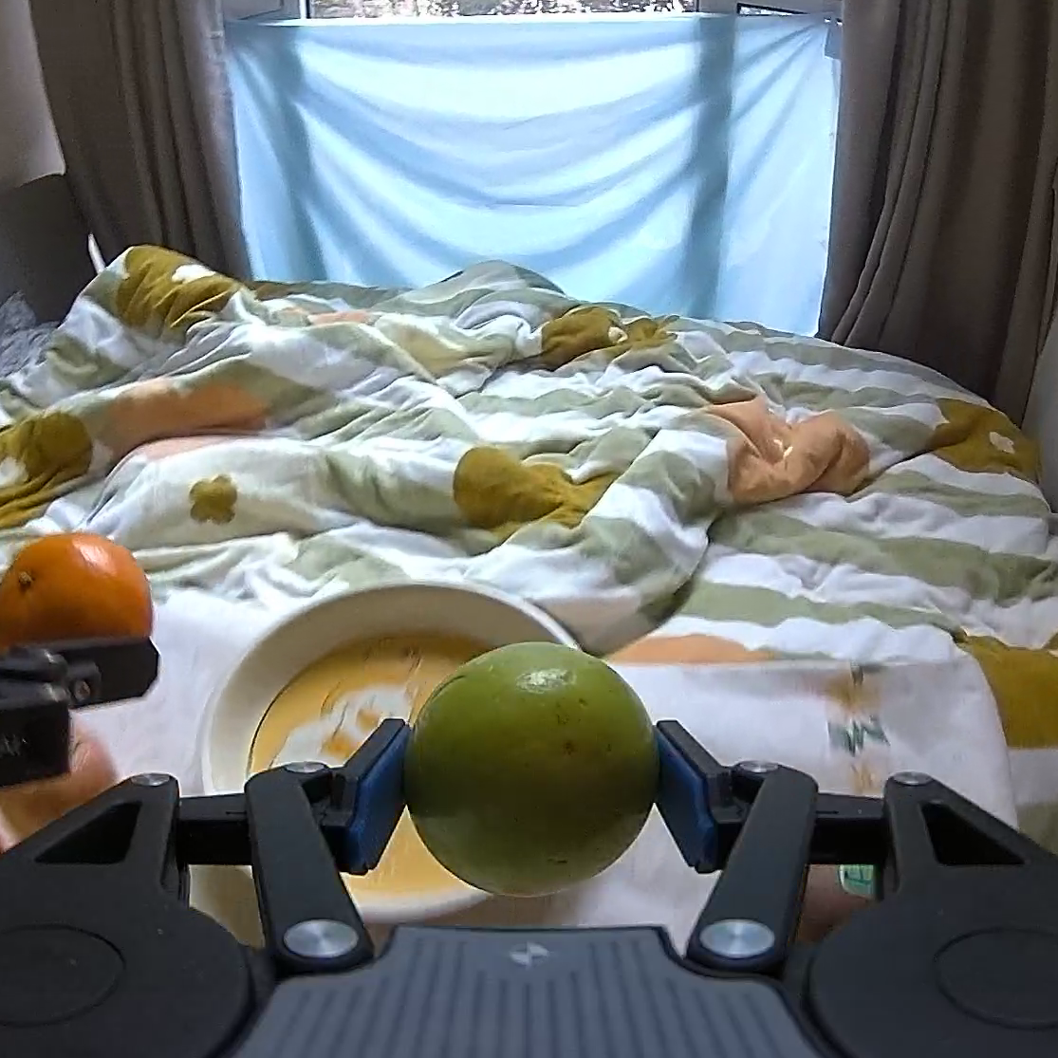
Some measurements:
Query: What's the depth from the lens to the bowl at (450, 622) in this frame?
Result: 15.6 inches
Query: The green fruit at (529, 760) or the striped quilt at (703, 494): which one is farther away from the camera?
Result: the striped quilt
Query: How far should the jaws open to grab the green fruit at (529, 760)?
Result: 1.7 inches
